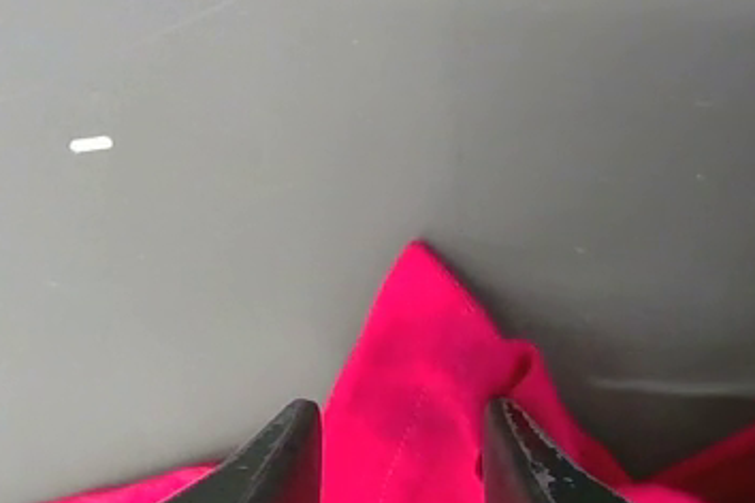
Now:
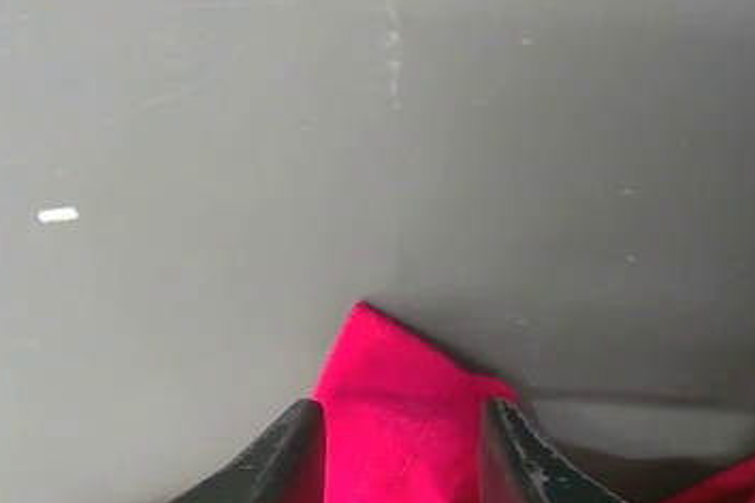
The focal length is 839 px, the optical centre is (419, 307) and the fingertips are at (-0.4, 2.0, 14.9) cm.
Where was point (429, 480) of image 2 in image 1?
[469, 438]
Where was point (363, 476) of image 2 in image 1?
[402, 435]
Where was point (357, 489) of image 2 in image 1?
[396, 448]
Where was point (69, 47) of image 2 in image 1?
out of view
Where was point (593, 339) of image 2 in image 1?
[652, 273]
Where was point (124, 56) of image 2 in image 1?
out of view
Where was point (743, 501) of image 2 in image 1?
out of view
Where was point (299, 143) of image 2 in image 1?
[351, 61]
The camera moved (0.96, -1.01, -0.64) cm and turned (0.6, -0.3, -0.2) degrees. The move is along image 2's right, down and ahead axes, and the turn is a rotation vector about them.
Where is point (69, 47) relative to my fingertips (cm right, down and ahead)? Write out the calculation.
Same point in image 1: out of view, so can't triangulate
Depth: about 13.1 cm
Right of the camera = (x - centre x) * depth / focal length = (69 - 419) * 13.1 / 839 = -5.5 cm
Down from the camera = (y - centre y) * depth / focal length = (47 - 307) * 13.1 / 839 = -4.1 cm
Offset = (right, down, depth) - fingertips = (-5.5, -4.1, 13.1) - (-0.4, 2.0, 14.9) = (-5.1, -6.1, -1.8) cm
Between the fingers? no
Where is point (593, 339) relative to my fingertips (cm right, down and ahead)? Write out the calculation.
Same point in image 1: (652, 273)
Lens distortion: small
Without the rotation = (652, 273) rotated by (-0.6, 0.3, 0.2) degrees = (657, 283)
Parallax in x = 657 - 593 = 64 px
Pixels from centre = 657 - 419 = 238 px
Depth = (focal length * move right - pixels from centre * move ahead) / parallax = (839 * 0.96 - 238 * (-0.64)) / 64 = (805.44 - (-152.32)) / 64 = 957.76 / 64 = 15.0 cm
Right of the camera = (x - centre x) * depth / focal length = (593 - 419) * 15.0 / 839 = 3.1 cm
Down from the camera = (y - centre y) * depth / focal length = (339 - 307) * 15.0 / 839 = 0.6 cm
Offset = (right, down, depth) - fingertips = (3.1, 0.6, 15.0) - (-0.4, 2.0, 14.9) = (3.5, -1.4, 0.1) cm
Between the fingers? maybe
